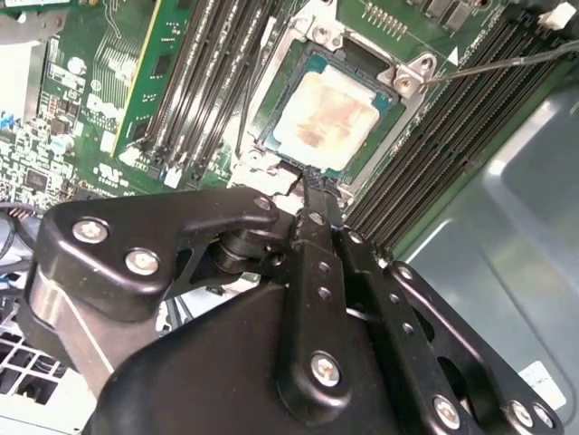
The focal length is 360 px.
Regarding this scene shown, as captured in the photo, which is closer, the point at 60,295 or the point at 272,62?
the point at 60,295

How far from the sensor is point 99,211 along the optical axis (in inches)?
2.95

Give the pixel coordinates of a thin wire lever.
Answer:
(507, 61)

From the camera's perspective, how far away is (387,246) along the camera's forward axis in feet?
0.740

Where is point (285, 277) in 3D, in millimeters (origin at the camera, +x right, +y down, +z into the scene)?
(-1, 16, 94)

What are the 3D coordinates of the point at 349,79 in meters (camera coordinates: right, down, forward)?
(0.029, -0.064, 0.169)

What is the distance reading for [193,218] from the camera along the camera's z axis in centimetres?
9.0

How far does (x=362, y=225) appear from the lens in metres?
0.219

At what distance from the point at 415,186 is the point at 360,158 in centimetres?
3.7

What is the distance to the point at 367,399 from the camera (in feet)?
0.226

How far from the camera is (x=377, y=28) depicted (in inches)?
6.40

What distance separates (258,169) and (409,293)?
0.370ft

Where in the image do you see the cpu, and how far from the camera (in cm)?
(327, 118), 17.8 cm

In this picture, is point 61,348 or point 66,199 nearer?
point 61,348

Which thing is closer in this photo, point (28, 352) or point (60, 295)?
point (60, 295)

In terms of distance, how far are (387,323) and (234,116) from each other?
13.7cm

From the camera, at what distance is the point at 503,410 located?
7.9 centimetres

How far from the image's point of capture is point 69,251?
6.3 cm

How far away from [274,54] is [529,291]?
0.152 metres
